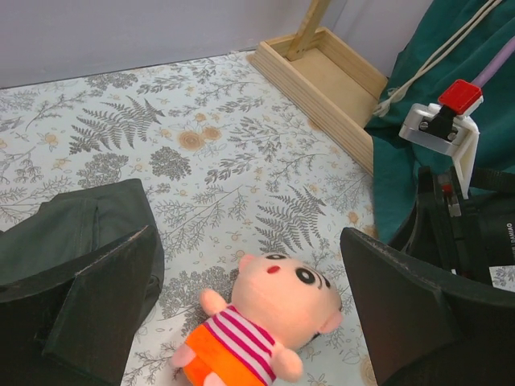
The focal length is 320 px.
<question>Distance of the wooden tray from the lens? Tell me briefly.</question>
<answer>It's roughly 71.1 cm from the lens.</answer>
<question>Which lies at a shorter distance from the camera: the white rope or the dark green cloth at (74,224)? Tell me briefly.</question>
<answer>That's the dark green cloth.</answer>
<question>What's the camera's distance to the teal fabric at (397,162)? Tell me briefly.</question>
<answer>Depth: 54.2 cm.</answer>
